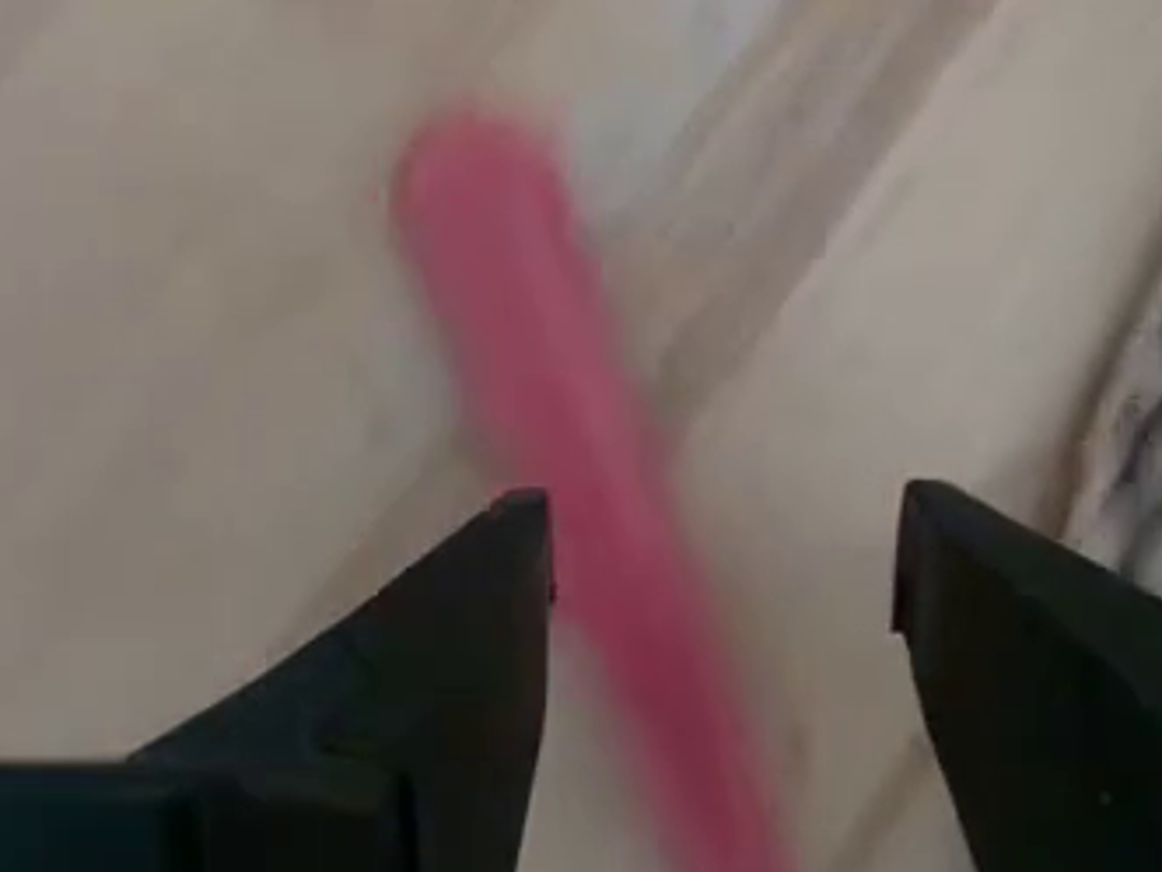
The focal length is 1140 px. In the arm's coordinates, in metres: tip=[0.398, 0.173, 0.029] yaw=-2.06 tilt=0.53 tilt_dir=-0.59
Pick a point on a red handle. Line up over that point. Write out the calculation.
Red handle: at (547, 457)
Going straight down, the gripper lands at: (684, 528)
Offset right in the image ≈ -0.017 m
Offset up in the image ≈ 0.008 m
Image right, in the arm's axes = (cos(yaw), sin(yaw)) = (cos(-2.06), sin(-2.06)) = (-0.470, -0.883)
Image up, in the arm's axes = (-sin(yaw), cos(yaw)) = (0.883, -0.470)
Move = offset right × image right + offset up × image up = -0.017 × (-0.470, -0.883) + 0.008 × (0.883, -0.470) = (0.015, 0.011) m
New position = tip + move = (0.398, 0.173) + (0.015, 0.011) = (0.413, 0.184) m
Distance to move = √(0.015² + 0.011²) = 0.019 m
Lined up already (within 0.02 m)? 0.019 < 0.02, so yes
